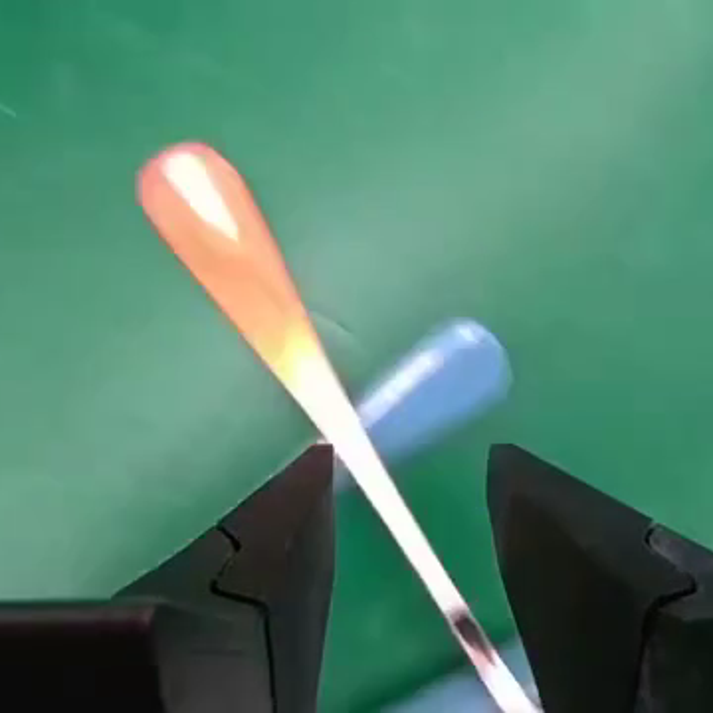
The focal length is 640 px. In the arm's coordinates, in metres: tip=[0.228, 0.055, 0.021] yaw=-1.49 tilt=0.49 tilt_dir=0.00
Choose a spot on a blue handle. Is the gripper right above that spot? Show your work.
Blue handle: pixel (432, 381)
Spot straight below the gripper: (398, 469)
Offset right in the picture ≈ 0.008 m
Offset up in the picture ≈ 0.018 m
Picture right, in the arm's axes = (cos(yaw), sin(yaw)) = (cos(-1.49), sin(-1.49)) = (0.081, -0.997)
Picture up, in the arm's axes = (-sin(yaw), cos(yaw)) = (0.997, 0.081)
Move = offset right · picture right + offset up · picture up = 0.008 · (0.081, -0.997) + 0.018 · (0.997, 0.081) = (0.019, -0.007) m
Goal = tip + move = (0.228, 0.055) + (0.019, -0.007) = (0.247, 0.048) m
Length of the move = √(0.019² + (-0.007)²) = 0.02025 m
Lined up (within 0.02 m)? 0.02025 ≥ 0.02, so no
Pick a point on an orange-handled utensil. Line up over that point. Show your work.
Orange-handled utensil: pixel (234, 258)
Spot straight below the gripper: (398, 469)
Offset right in the picture ≈ -0.035 m
Offset up in the picture ≈ 0.045 m
Picture right, in the arm's axes = (cos(yaw), sin(yaw)) = (cos(-1.49), sin(-1.49)) = (0.081, -0.997)
Picture up, in the arm's axes = (-sin(yaw), cos(yaw)) = (0.997, 0.081)
Move = offset right · picture right + offset up · picture up = -0.035 · (0.081, -0.997) + 0.045 · (0.997, 0.081) = (0.042, 0.039) m
Goal = tip + move = (0.228, 0.055) + (0.042, 0.039) = (0.270, 0.094) m
Length of the move = √(0.042² + 0.039²) = 0.057 m
Lined up before the move (within 0.02 m)? 0.057 ≥ 0.02, so no
